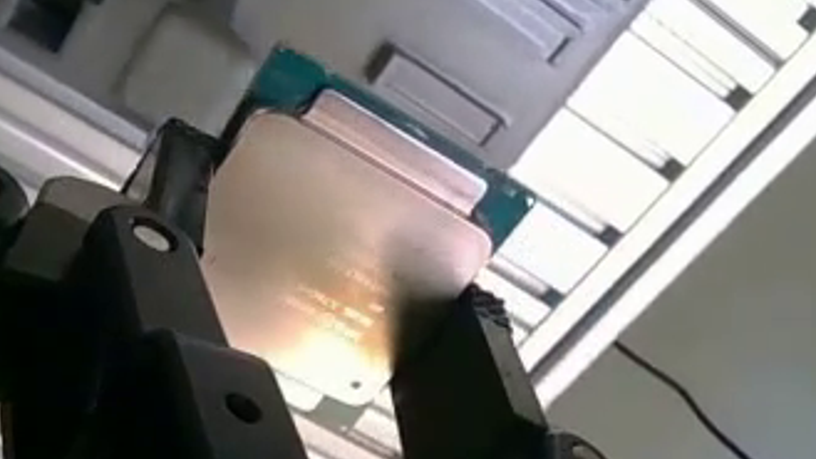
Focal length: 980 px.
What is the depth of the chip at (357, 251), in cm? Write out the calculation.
Physical span ≈ 3.9 cm
Edge pixels: (219, 169), (444, 304)
Span in the image = √((444 - 219)² + (304 - 169)²) = 262 px
Depth = focal length × physical span / span in the image = 980 × 3.9 / 262 = 14.6 cm
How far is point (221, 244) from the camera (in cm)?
14.1
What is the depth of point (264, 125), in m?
0.132
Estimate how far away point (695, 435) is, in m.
1.612
